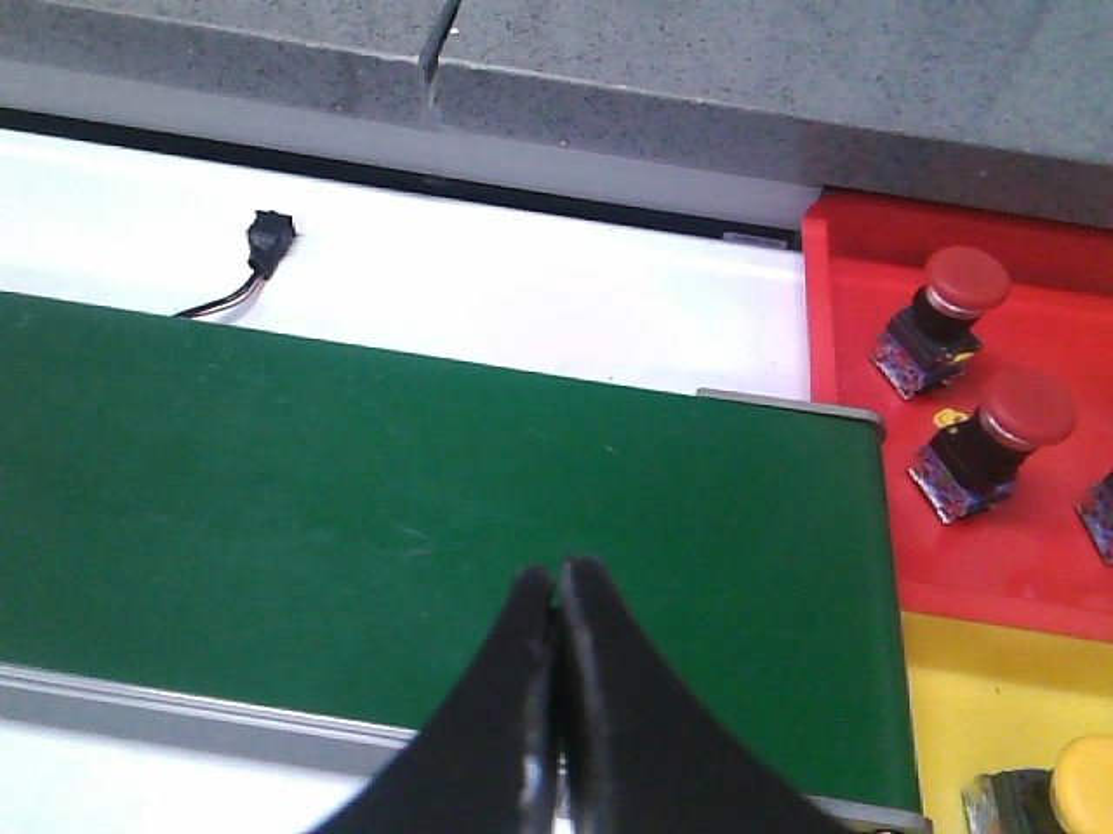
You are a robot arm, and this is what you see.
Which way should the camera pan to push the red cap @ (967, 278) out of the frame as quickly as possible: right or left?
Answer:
Left.
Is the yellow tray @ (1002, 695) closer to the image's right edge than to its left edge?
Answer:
Yes.
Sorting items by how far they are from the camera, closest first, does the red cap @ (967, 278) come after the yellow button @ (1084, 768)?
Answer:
Yes.
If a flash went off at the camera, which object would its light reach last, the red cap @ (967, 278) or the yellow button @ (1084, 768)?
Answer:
The red cap.
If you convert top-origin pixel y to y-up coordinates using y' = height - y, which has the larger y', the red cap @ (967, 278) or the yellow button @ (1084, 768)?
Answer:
The red cap.
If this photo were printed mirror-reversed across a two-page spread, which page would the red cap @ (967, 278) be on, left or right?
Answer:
Left.
